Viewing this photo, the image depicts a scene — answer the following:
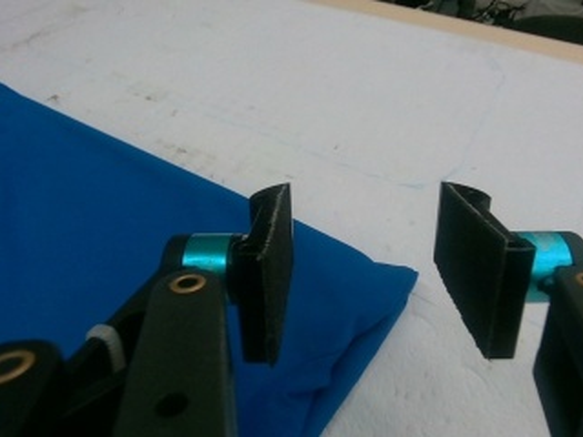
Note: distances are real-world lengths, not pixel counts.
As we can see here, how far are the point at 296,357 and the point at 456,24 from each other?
1.126 feet

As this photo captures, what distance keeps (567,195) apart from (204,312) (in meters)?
0.23

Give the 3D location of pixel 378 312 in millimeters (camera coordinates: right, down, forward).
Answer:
(38, 41, 171)

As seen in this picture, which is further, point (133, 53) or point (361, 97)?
point (133, 53)

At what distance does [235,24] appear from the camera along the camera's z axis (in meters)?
0.39

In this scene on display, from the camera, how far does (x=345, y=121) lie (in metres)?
0.27

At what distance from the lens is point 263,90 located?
0.31m

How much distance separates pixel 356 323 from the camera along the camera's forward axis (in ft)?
0.56

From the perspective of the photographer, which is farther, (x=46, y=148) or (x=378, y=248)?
(x=46, y=148)

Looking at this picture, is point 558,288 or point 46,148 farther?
point 46,148

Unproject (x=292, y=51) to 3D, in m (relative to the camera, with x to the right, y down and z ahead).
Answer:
(0.002, -0.144, 0.343)

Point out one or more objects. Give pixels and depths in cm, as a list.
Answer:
- cloth (77, 208): 23.5 cm

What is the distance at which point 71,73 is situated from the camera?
0.34 meters

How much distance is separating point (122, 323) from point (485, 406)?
142 mm

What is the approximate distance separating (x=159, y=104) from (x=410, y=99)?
0.19 meters

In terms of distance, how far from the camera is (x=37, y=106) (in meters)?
0.31

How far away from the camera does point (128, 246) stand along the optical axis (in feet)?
0.70

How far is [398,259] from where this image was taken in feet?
0.64
